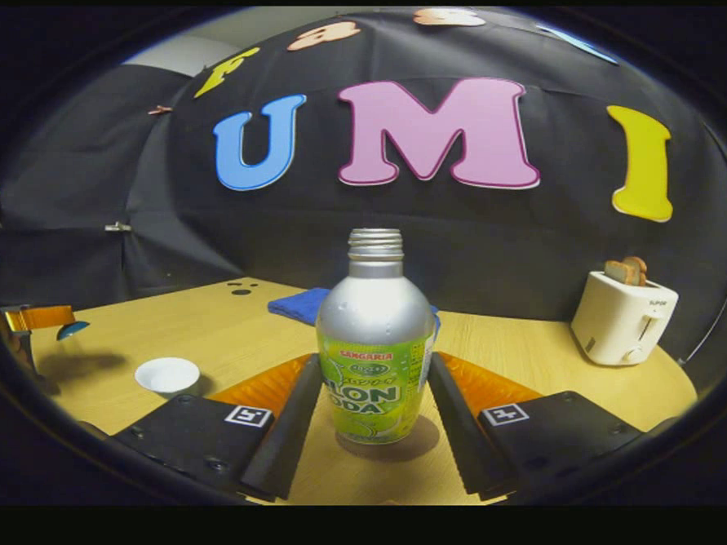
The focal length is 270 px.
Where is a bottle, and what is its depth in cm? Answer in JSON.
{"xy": [374, 324], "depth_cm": 11.2}
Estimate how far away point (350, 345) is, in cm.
11.5
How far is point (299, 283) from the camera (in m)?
0.631
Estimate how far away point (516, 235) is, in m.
0.425
